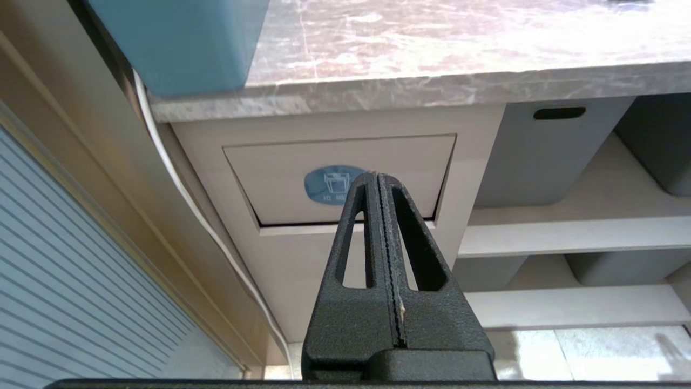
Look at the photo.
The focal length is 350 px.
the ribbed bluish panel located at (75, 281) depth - 0.393 metres
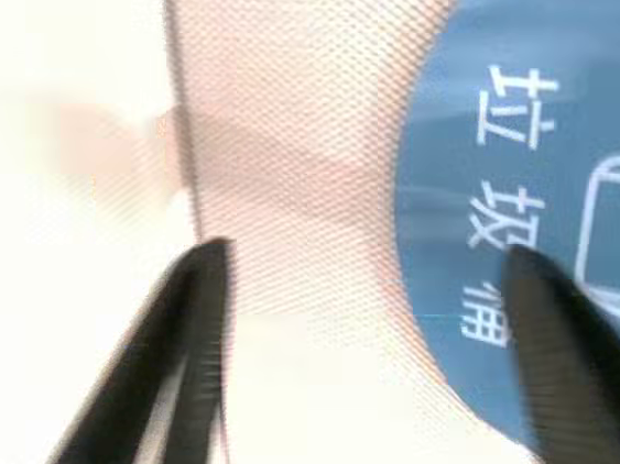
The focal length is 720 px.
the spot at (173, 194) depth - 0.138 metres
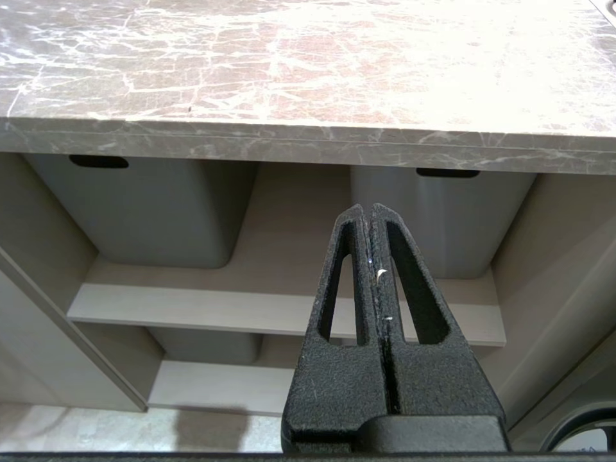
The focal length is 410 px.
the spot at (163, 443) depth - 0.962 metres
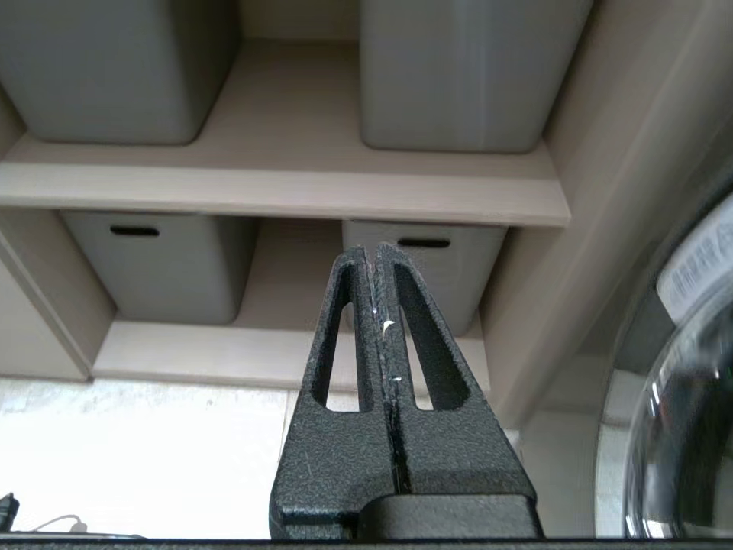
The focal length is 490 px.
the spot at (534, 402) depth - 0.804 metres
